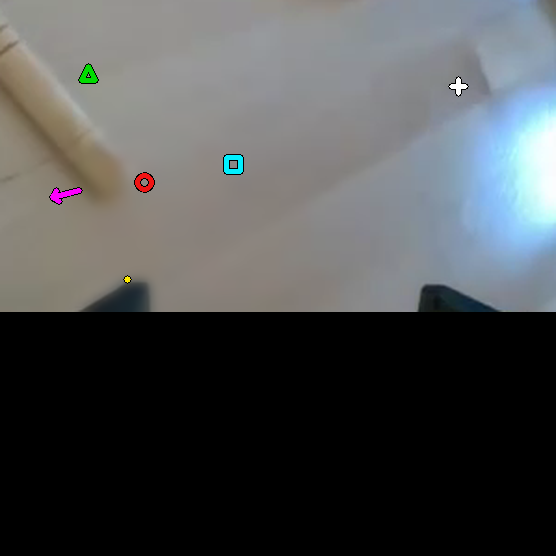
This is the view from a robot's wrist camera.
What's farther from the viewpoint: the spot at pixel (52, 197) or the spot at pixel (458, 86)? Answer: The spot at pixel (458, 86)
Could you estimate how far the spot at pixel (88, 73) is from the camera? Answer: 25.6 cm
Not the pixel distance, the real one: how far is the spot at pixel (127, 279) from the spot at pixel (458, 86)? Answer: 26.4 cm
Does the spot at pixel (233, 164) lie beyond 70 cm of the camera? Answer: No
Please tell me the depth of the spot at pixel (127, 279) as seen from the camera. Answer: 24.4 cm
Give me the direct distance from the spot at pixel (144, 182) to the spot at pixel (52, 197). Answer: 4.1 cm
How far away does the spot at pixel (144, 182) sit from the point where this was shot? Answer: 25.9 cm
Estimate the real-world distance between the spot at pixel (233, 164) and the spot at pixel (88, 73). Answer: 7.9 cm
